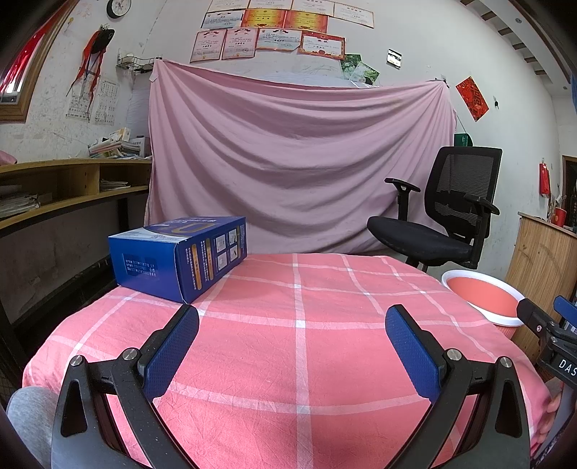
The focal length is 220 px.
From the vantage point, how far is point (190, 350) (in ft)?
0.54

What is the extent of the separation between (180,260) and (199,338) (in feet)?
0.27

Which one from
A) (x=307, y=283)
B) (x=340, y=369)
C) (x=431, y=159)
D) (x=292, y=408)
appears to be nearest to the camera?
(x=292, y=408)

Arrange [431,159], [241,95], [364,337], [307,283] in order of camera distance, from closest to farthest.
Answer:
[364,337]
[307,283]
[241,95]
[431,159]

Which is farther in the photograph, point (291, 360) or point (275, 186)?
point (275, 186)

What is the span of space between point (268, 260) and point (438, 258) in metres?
0.58

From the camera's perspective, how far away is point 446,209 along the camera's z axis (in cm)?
93.5

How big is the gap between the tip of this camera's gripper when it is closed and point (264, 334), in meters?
0.09

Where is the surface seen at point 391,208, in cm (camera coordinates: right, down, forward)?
(57.6, -19.7, 114.1)

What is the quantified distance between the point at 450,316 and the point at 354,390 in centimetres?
20.1

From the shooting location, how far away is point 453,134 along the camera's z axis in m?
1.03

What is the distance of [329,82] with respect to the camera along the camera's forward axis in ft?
3.28

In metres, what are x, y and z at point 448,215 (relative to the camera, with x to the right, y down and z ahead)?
(0.826, -0.147, 0.927)

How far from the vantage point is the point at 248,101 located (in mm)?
962

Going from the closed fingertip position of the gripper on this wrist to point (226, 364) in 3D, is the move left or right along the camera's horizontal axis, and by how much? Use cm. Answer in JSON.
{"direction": "left", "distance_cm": 5.1}

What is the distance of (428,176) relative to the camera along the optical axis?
43.32 inches

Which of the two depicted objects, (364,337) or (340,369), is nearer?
(340,369)

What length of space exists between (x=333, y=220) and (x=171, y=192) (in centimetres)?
87.6

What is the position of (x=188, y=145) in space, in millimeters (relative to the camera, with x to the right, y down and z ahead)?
(-523, -510, 978)

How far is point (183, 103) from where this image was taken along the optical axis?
2.991 ft

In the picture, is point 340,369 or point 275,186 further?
point 275,186

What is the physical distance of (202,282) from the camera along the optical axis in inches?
10.03

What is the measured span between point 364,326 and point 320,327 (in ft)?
0.16

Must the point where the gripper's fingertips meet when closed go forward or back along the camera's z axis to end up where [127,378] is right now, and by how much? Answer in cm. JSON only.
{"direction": "back", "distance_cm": 8.3}

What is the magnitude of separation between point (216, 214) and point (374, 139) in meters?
0.95

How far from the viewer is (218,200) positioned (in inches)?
43.16

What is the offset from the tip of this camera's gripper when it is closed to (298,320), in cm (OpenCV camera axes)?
(1.0, 4.6, 9.2)
